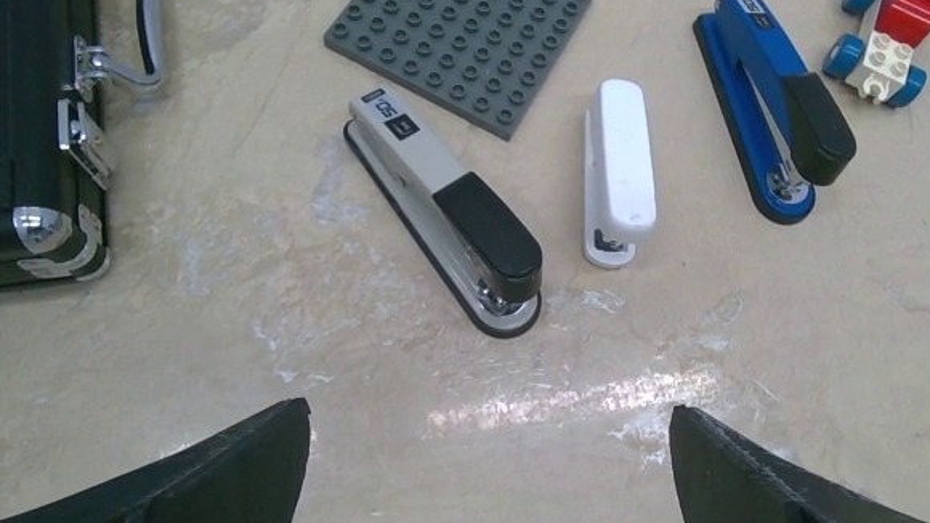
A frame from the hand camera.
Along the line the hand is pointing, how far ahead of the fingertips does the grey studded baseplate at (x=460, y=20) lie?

~318 millimetres

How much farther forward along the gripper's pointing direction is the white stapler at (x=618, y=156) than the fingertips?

~206 millimetres

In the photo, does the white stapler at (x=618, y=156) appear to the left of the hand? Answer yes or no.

no

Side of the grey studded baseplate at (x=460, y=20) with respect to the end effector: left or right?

left

